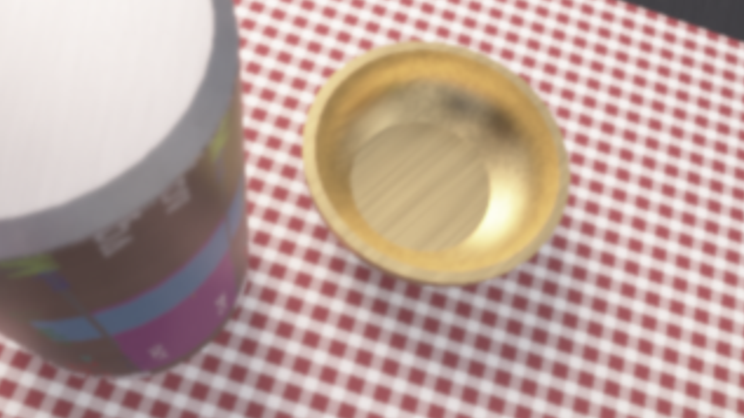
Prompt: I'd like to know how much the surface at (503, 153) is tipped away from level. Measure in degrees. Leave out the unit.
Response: 41

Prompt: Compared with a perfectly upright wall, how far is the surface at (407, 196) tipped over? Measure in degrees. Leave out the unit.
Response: 90

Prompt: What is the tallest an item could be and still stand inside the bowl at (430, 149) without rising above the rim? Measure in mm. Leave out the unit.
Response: 21

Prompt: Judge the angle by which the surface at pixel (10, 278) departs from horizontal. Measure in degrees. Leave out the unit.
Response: 90

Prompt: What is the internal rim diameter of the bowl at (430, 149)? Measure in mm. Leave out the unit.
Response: 75

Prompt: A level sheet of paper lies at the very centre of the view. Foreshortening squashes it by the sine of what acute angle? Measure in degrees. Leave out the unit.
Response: 64

